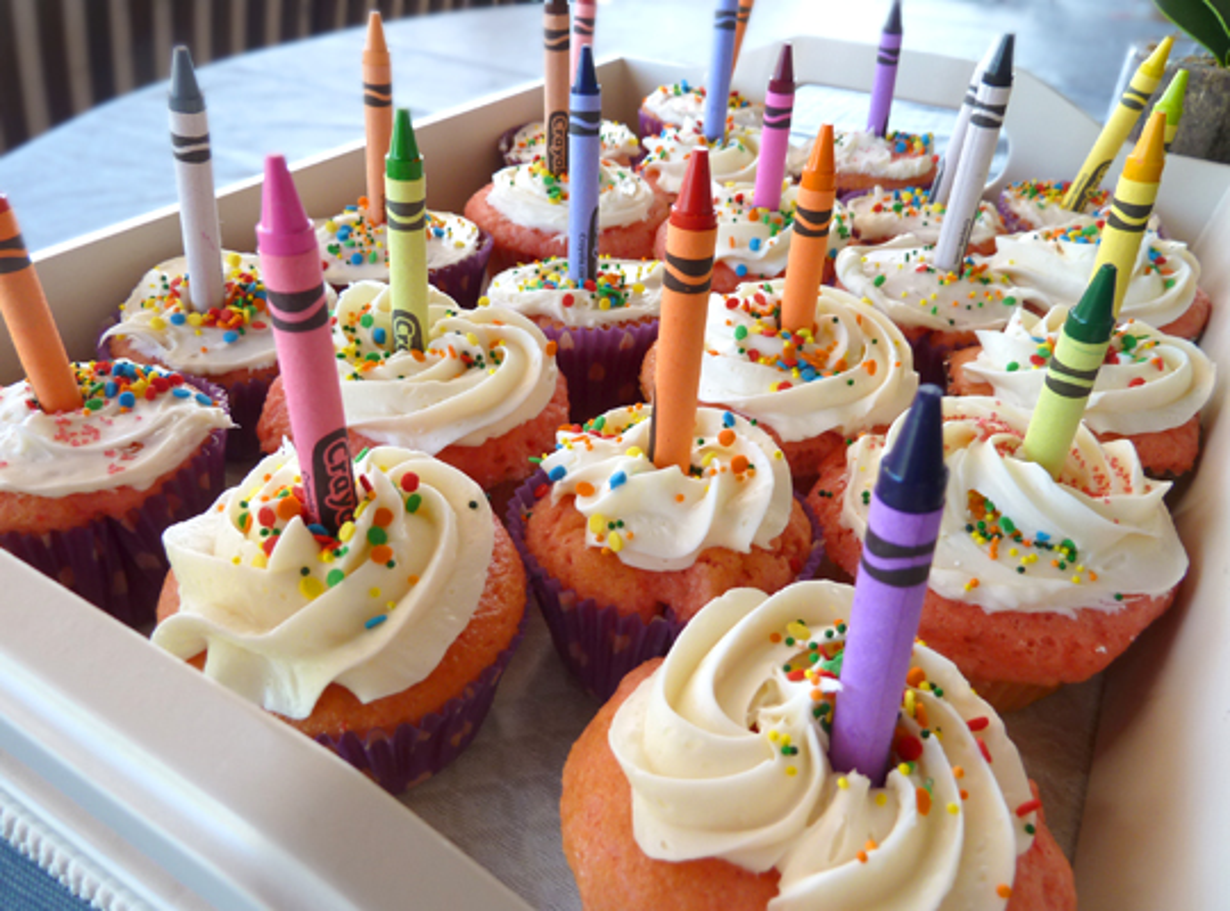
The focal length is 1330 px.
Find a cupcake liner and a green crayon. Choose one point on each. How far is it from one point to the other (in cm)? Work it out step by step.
Cupcake liner: pixel (604, 625), depth: about 24.1 cm
Green crayon: pixel (406, 235), depth: about 24.8 cm
Gap across the image: about 8.0 cm
Depth gap = 24.8 - 24.1 = 0.7 cm
Distance = sqrt(gap across the image^2 + depth gap^2) = sqrt(8.0^2 + 0.7^2) = 8.0 cm
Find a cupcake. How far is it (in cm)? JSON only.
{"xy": [354, 609], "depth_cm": 21.3}
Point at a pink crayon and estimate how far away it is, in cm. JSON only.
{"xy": [304, 351], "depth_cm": 19.1}
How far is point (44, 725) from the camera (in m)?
0.171
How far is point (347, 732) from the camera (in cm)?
21.4
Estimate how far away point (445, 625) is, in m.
0.221
